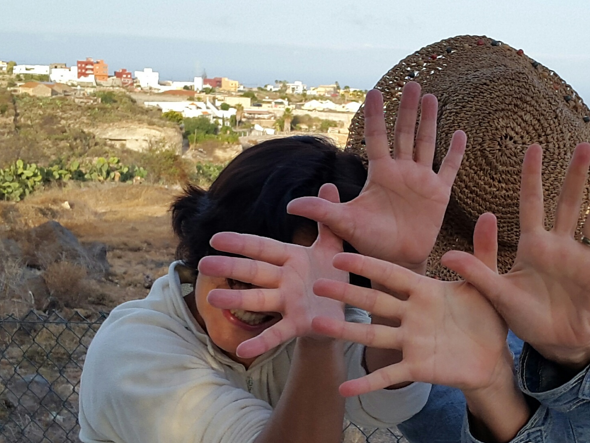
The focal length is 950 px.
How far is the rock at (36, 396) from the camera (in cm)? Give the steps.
Edge pixels: (5, 399), (61, 400)
Physical size ≈ 38.1 cm
Size in the image = √((61 - 5)² + (400 - 399)²) = 56 px
Depth = focal length · physical size / size in the image = 950 · 38.1 / 56 = 646.3 cm
